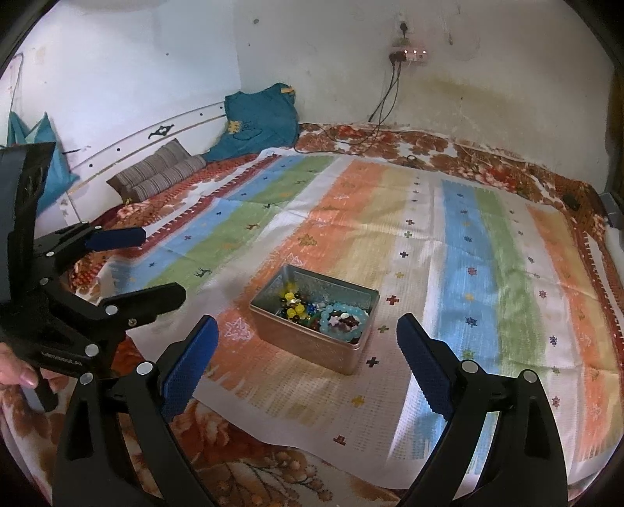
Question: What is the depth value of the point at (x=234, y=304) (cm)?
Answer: 35.7 cm

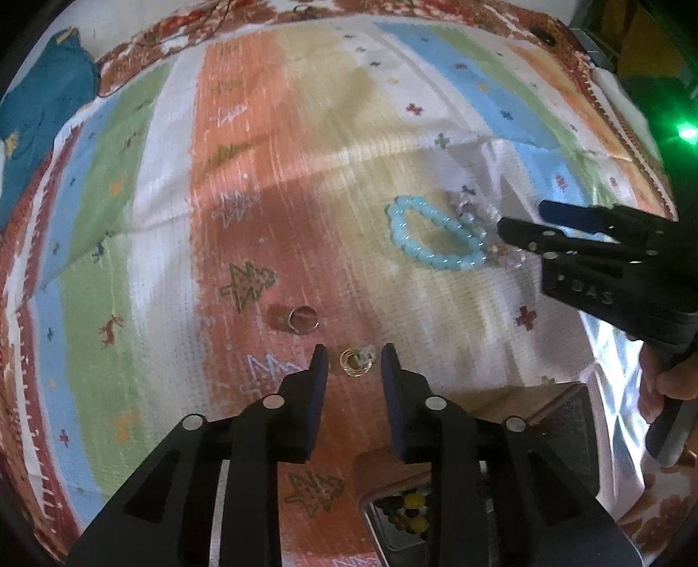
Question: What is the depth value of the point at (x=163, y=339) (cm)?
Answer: 15.6 cm

